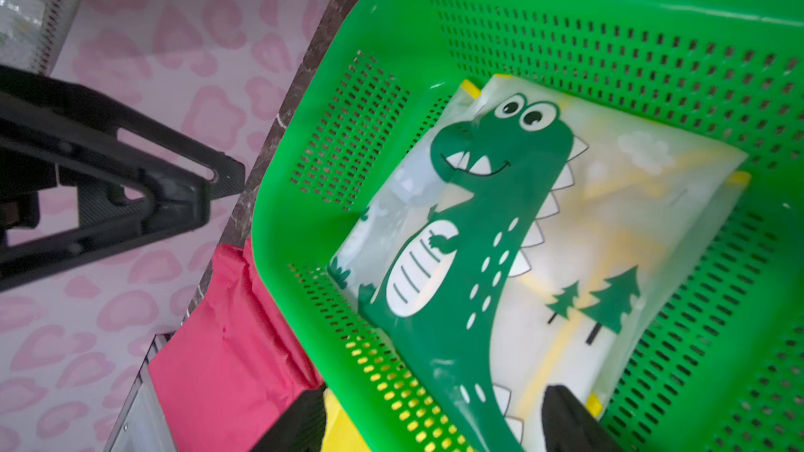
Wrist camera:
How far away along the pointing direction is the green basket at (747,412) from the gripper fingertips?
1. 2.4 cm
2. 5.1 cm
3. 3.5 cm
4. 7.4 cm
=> 2
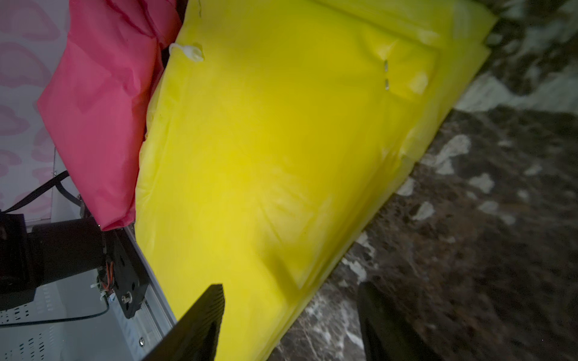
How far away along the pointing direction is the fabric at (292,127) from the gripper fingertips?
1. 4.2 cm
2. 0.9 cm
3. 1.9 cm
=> 1
